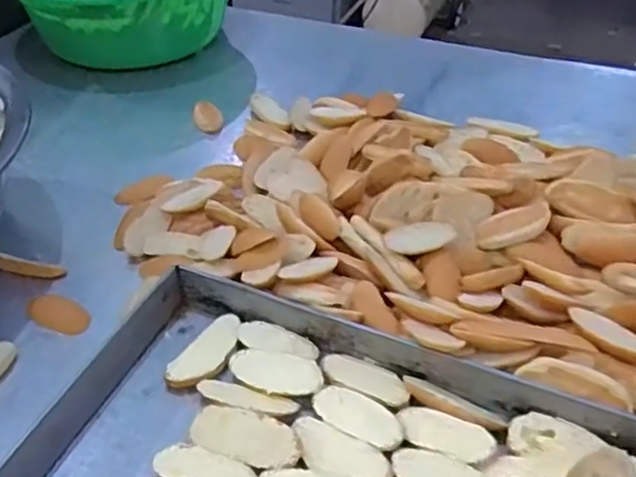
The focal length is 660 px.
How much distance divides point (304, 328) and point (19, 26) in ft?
2.769

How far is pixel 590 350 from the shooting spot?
0.583 m

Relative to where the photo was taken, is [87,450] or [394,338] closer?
[87,450]

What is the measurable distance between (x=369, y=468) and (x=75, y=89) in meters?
0.732

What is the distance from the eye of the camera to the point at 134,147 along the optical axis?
0.897 m

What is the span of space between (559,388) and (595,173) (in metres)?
0.297

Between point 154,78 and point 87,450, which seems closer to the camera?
point 87,450

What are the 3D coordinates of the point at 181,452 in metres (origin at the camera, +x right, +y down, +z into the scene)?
(-0.114, 0.178, 0.539)

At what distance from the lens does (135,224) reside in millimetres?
753

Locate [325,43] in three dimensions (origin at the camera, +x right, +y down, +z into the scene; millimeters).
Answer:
(10, -331, 1127)

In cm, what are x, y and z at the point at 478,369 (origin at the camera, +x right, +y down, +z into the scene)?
(13.9, 11.4, 58.7)

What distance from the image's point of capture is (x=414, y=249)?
0.694m

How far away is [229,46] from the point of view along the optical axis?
113.2cm

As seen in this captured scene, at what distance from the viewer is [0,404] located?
590 millimetres

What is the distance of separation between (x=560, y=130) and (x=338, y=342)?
1.759 ft

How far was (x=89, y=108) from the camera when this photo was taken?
94.9 centimetres

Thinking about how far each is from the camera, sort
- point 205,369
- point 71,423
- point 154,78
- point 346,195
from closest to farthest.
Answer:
point 71,423 < point 205,369 < point 346,195 < point 154,78

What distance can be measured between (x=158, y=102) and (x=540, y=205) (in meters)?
0.572

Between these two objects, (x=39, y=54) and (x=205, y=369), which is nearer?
(x=205, y=369)

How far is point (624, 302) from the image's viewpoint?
0.635 m

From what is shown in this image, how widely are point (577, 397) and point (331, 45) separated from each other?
2.434 feet

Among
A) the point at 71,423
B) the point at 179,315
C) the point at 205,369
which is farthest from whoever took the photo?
the point at 179,315

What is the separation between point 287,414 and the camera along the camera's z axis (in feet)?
1.900
